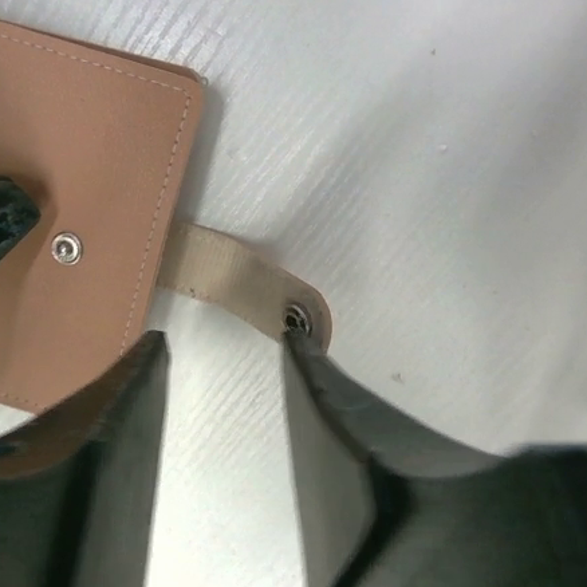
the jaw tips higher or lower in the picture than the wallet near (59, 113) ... lower
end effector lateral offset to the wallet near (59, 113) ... 4.2 cm left
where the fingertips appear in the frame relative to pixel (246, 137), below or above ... below
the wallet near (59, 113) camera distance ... 15.0 cm
